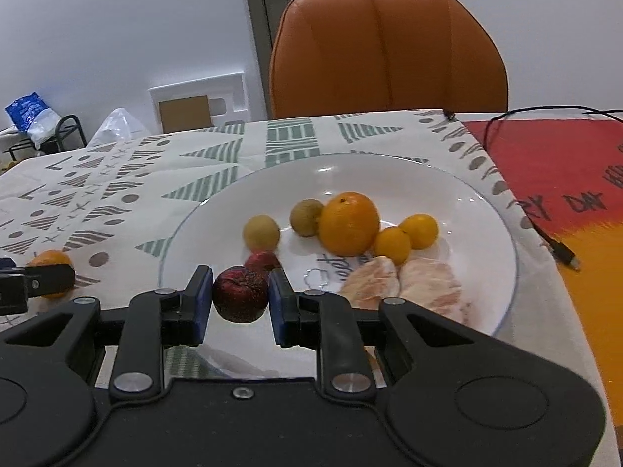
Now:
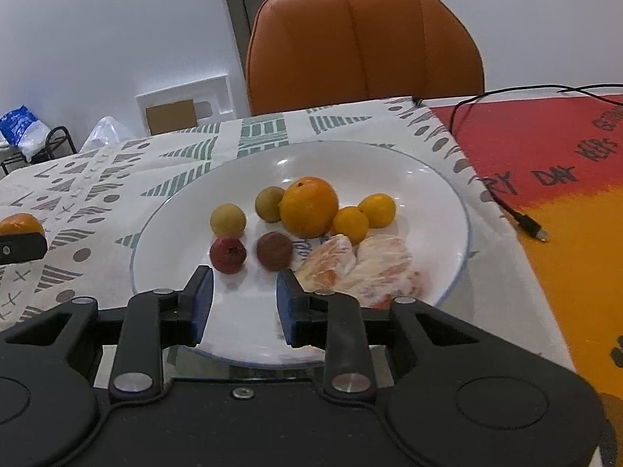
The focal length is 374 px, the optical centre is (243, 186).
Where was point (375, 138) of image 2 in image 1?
[408, 152]
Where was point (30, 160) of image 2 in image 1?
[39, 147]
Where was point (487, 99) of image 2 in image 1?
[516, 116]
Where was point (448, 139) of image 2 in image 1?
[485, 158]
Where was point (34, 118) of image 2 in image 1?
[45, 105]
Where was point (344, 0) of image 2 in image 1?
[372, 5]
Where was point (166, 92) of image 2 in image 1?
[181, 87]
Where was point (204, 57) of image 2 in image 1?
[221, 53]
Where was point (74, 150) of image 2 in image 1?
[84, 140]
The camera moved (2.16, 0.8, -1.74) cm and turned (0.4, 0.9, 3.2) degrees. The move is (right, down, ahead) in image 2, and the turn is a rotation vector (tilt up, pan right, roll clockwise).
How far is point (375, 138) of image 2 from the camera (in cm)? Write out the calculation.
Same point in image 1: (408, 152)
Lens distortion: too large to triangulate
Estimated depth ≈ 36.2 cm
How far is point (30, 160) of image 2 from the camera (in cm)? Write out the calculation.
Same point in image 1: (39, 147)
Lens distortion: too large to triangulate
Estimated depth ≈ 171.9 cm
